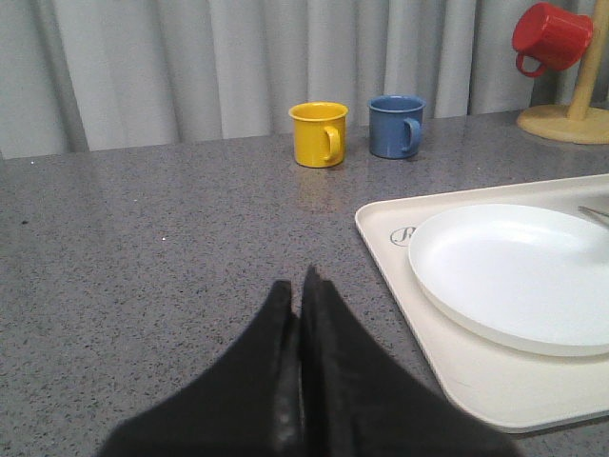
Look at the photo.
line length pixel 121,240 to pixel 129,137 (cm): 28.6
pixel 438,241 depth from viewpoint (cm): 43.3
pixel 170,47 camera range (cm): 67.6
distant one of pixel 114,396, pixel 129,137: pixel 129,137
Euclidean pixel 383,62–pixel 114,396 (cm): 59.7
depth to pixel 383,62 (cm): 72.4
